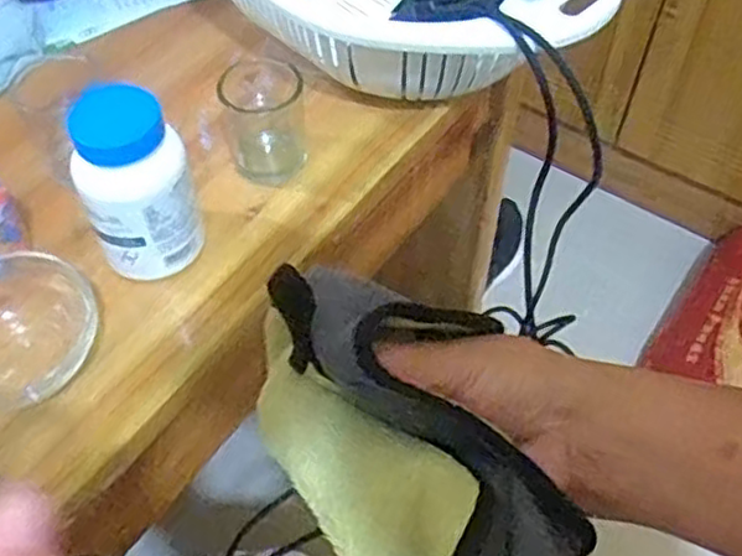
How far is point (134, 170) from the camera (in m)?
0.42
